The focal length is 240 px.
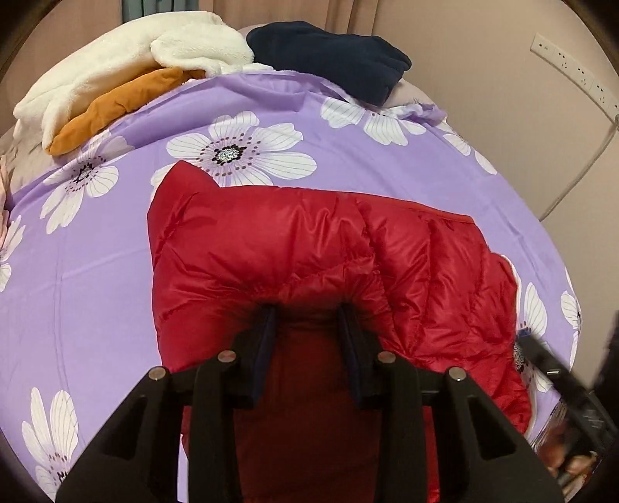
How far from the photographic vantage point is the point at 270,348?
0.095m

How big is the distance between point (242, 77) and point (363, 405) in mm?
419

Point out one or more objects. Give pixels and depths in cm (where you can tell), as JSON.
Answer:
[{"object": "purple flowered bed cover", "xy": [96, 252]}, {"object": "orange garment", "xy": [115, 105]}, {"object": "red quilted puffer jacket", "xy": [309, 248], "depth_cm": 12.8}, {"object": "power strip", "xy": [573, 69]}, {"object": "white fleece", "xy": [128, 58]}, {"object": "dark navy garment", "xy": [332, 54], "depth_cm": 31.2}]

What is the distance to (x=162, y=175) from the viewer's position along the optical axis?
26.1 centimetres

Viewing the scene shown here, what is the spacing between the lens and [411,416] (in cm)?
5.0

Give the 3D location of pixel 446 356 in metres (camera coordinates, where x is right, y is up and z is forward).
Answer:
(0.084, -0.065, 0.117)

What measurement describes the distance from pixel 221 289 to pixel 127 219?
0.673 ft

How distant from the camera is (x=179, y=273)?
0.395 ft

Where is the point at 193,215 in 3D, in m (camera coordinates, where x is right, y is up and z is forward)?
(-0.074, 0.023, 0.136)

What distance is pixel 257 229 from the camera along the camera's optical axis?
0.421 feet

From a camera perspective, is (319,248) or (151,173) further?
(151,173)

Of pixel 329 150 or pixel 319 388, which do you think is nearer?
pixel 319 388

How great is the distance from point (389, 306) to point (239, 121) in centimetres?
36.2

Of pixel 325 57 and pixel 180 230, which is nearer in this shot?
pixel 180 230

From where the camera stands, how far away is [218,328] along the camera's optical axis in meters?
0.107

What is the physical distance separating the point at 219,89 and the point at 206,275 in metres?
0.332

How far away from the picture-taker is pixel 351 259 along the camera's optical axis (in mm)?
131

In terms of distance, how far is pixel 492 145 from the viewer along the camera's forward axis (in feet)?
1.961
